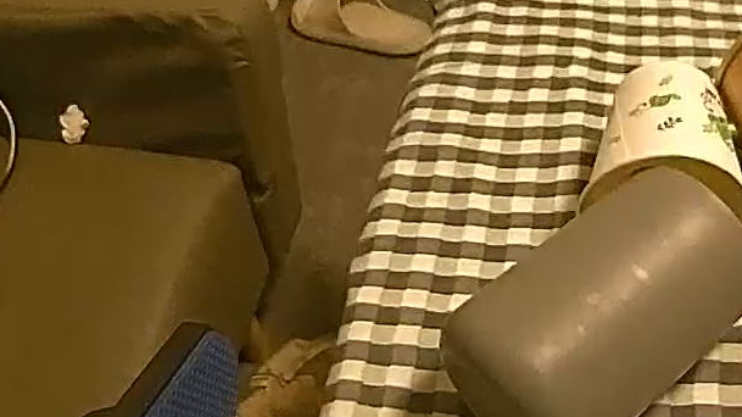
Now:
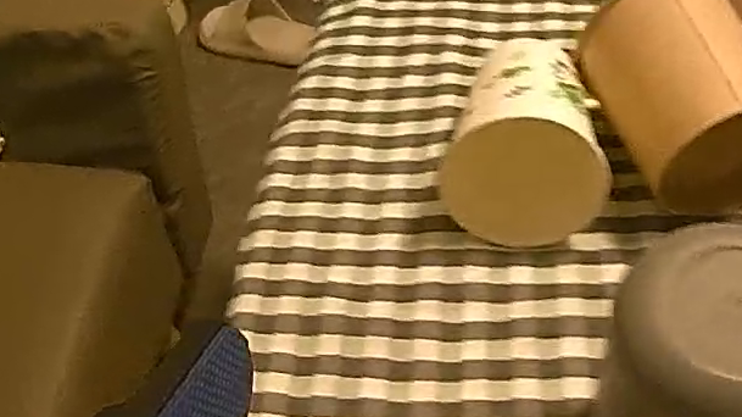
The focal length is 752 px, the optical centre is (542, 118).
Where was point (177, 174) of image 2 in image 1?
[267, 165]
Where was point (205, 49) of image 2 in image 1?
[296, 33]
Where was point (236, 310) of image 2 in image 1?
[350, 336]
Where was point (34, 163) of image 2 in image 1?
[119, 148]
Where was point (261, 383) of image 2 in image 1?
out of view
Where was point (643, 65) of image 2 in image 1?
out of view
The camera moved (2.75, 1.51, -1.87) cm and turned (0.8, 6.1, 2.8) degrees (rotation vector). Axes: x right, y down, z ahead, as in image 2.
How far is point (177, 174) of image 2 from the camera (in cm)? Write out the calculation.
Same point in image 1: (267, 165)
Lens distortion: too large to triangulate
Depth by eye ≈ 70.0 cm
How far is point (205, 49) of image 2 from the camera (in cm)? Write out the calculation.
Same point in image 1: (296, 33)
Lens distortion: too large to triangulate
Depth by eye ≈ 127.7 cm
